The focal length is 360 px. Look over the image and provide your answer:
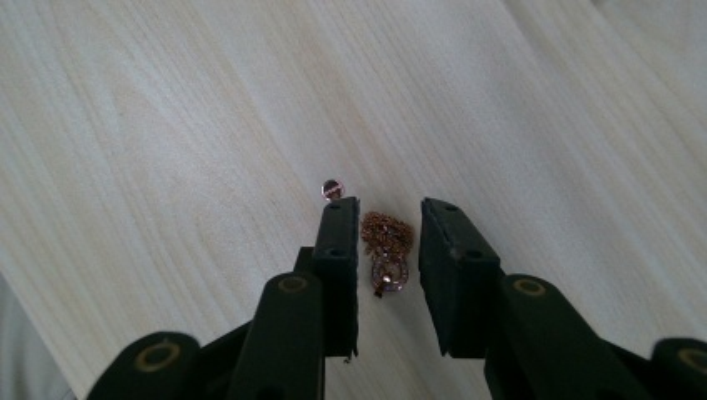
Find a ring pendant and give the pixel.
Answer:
(386, 239)

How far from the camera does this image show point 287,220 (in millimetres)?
121

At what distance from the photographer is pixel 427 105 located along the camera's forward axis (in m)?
0.12

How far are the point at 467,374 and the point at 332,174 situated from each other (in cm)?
8.0

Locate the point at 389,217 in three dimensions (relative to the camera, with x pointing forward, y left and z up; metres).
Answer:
(0.119, -0.012, -0.006)

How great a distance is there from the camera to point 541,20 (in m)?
0.12

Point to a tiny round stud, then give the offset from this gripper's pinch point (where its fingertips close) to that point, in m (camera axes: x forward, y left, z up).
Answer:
(332, 190), offset (0.008, 0.016, 0.009)

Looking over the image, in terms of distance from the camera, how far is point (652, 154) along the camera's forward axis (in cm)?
11.7

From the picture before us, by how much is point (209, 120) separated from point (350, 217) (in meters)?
0.07

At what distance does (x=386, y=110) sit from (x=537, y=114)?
0.163 feet

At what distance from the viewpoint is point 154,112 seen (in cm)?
12.2

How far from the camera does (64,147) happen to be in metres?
0.12

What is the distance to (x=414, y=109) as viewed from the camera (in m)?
0.12

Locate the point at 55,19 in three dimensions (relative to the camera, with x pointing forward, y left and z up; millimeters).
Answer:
(122, 101, 61)

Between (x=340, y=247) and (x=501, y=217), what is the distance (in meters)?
0.07

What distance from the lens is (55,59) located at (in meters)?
0.12
